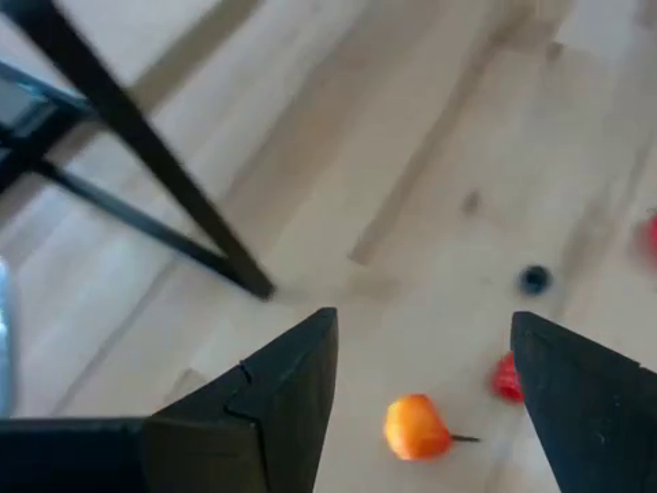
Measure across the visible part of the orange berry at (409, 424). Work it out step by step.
Actual size ≈ 3.2 cm
Opposite edges: (388, 406), (443, 453)
Apparent size = √((443 - 388)² + (453 - 406)²) = 72 px
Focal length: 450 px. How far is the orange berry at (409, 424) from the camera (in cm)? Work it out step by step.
Distance from the camera = focal length · actual size / apparent size = 450 · 3.2 / 72 = 20.0 cm
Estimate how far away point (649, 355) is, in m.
0.226
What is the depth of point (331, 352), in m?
0.097
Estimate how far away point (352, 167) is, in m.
0.285
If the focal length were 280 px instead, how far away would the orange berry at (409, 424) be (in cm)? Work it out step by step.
Distance from the camera = focal length · actual size / apparent size = 280 · 3.2 / 72 = 12.4 cm
